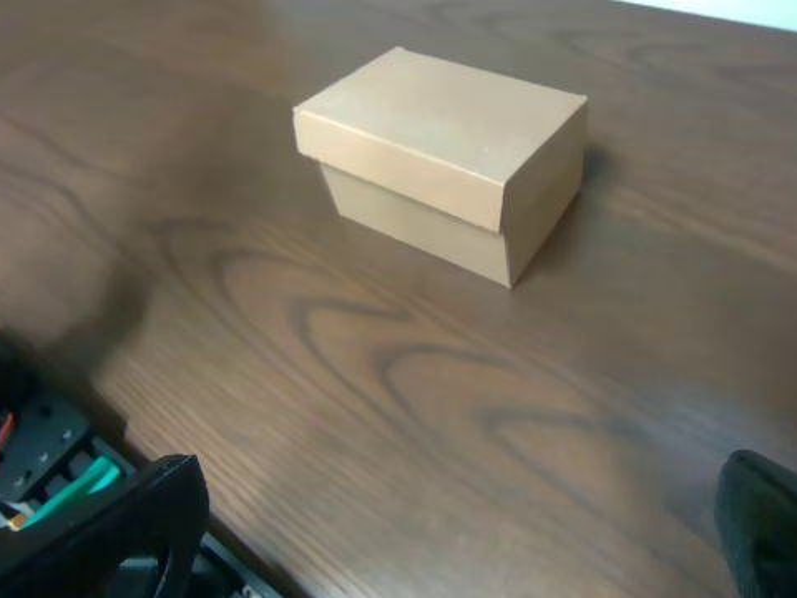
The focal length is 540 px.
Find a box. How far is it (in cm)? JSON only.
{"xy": [445, 142], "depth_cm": 39.0}
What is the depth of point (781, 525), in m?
0.076
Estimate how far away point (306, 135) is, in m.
0.439
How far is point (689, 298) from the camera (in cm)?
42.5
